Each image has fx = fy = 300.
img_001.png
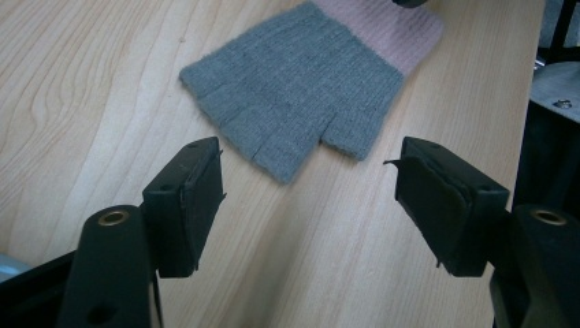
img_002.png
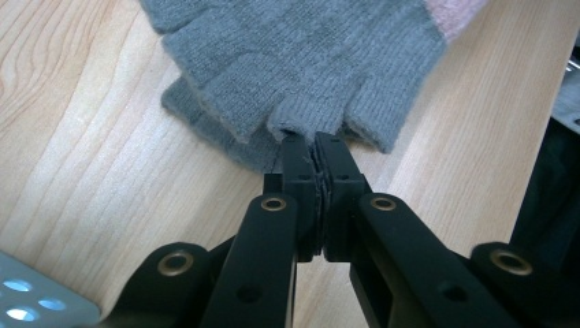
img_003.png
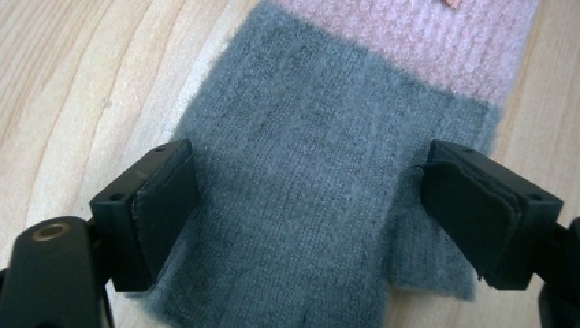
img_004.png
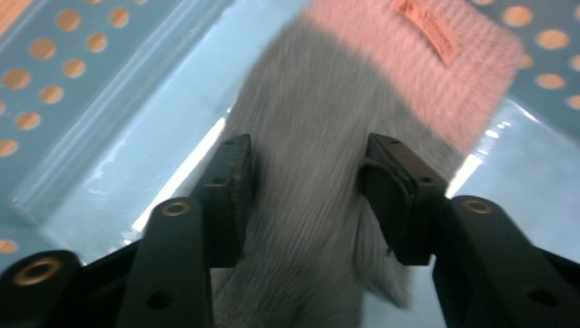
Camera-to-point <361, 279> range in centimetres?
Around 12.5 cm.

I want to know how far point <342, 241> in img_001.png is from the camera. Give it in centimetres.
About 16.4 cm.

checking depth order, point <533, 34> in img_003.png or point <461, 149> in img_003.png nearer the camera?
Point <461, 149> in img_003.png, I think.

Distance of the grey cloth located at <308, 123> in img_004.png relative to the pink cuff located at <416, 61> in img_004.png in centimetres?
Straight line: 6.3 cm.

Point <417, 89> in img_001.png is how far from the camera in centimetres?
Depth: 20.0 cm.

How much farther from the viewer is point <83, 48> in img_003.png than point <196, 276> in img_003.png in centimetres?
Approximately 2.6 cm.

